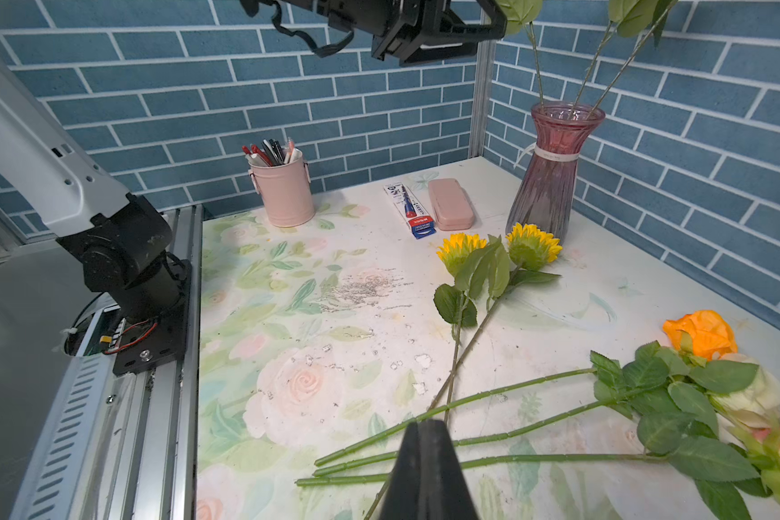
In the camera's view, which direction should the gripper travel to get farther from the orange rose near 709,331, right or left?
Answer: left
Switching this landscape shot to portrait by rotating it 90 degrees to the right, is the green stem near 349,449 below or above the orange rose near 709,331?
Answer: above
